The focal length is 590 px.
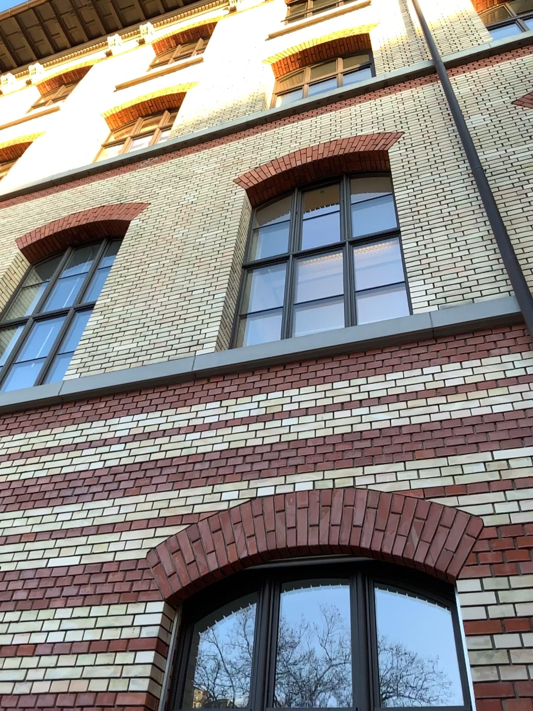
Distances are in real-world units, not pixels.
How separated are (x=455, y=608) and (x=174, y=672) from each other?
68.0 inches

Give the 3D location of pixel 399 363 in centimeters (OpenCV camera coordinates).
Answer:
(98, 11, 431)

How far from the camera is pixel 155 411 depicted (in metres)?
4.82

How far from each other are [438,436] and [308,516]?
97 centimetres

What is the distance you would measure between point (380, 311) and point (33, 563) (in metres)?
3.21

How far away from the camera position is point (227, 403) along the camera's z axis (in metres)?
4.59

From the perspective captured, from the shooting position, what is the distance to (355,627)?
10.9 feet

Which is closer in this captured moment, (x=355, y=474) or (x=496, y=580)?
(x=496, y=580)

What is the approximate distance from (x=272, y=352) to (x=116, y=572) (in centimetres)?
197

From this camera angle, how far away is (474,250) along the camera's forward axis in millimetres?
4949

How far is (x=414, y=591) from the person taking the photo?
11.1 ft

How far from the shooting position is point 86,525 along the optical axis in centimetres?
417

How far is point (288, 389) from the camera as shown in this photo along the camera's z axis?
449cm

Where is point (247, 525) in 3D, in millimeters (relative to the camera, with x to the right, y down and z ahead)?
(-117, 1121, 3760)

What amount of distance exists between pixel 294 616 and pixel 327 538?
1421 mm

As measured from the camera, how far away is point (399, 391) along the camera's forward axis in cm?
412

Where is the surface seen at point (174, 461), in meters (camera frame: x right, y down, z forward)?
(-0.67, 0.83, 4.35)

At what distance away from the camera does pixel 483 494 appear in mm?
3365

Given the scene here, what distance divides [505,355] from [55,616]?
3366 mm
